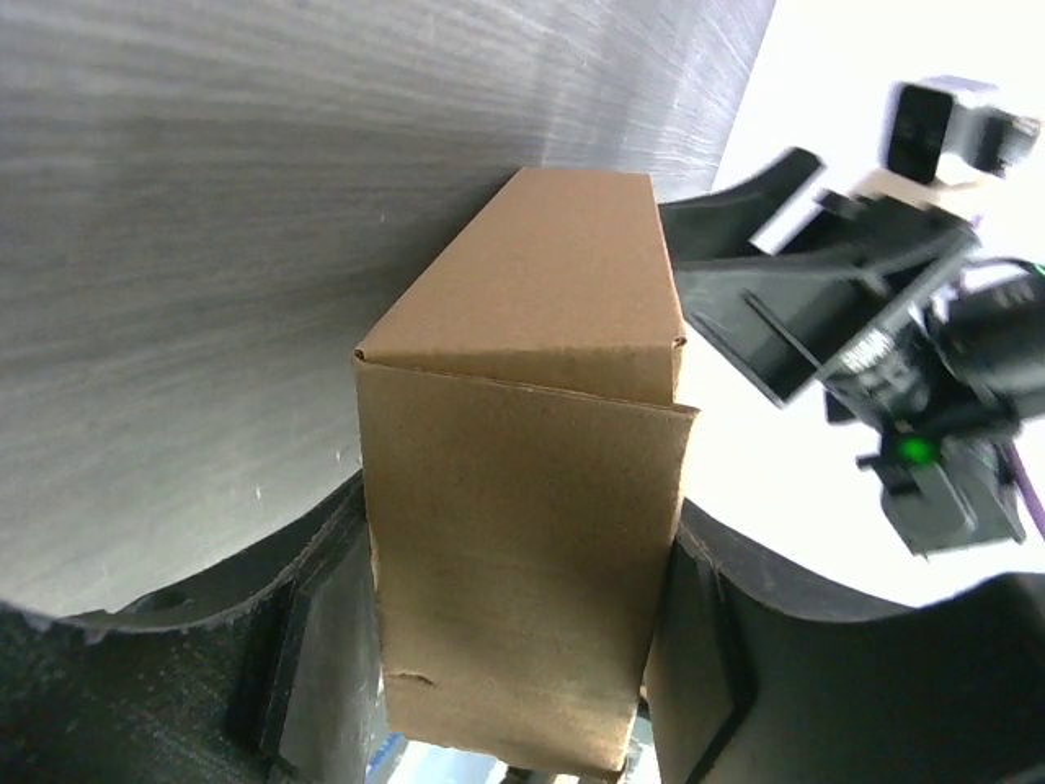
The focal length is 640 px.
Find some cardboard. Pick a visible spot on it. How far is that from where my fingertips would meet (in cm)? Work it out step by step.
Where the fingertips would meet: at (509, 474), depth ≈ 14.9 cm
Cardboard: at (524, 428), depth ≈ 9.2 cm
Ahead = object depth − fingertip depth = 9.2 − 14.9 = -5.7 cm
Right of the fingertips ≈ 0.3 cm
Down from the fingertips ≈ -1.3 cm
Distance = √(ahead² + right² + down²) = √((-5.7)² + 0.3² + (-1.3)²) = 5.9 cm
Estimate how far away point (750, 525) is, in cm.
82.3
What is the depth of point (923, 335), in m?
0.326
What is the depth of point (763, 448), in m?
0.788
